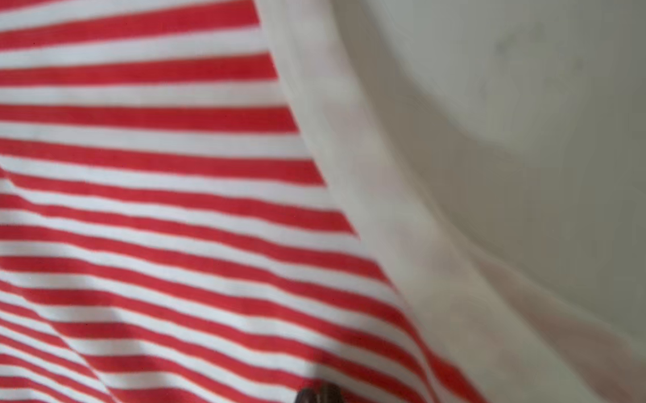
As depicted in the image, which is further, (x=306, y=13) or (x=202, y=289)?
(x=202, y=289)

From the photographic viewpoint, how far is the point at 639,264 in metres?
0.062

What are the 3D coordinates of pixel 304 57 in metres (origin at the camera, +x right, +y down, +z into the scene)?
(-0.003, -0.024, 0.067)

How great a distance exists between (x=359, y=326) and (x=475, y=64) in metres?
0.055

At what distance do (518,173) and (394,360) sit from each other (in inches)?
1.77

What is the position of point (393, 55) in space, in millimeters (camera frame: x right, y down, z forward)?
(12, -23, 64)

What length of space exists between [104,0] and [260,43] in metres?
0.035

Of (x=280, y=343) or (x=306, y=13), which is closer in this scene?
(x=306, y=13)

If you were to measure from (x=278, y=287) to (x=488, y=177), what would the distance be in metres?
0.051

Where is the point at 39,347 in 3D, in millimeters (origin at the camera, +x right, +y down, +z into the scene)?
(-106, 51, 141)

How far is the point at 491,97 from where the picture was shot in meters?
0.062

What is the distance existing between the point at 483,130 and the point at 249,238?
5.3 centimetres

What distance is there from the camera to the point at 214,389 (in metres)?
0.112

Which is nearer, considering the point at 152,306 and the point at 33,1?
the point at 33,1

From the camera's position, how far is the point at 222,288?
0.096 metres

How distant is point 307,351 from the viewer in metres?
0.093

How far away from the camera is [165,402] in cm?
12.3

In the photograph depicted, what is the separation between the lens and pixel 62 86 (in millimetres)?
89

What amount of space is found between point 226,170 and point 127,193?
0.101 ft

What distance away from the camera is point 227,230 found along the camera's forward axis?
0.089 m

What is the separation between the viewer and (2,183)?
0.113m
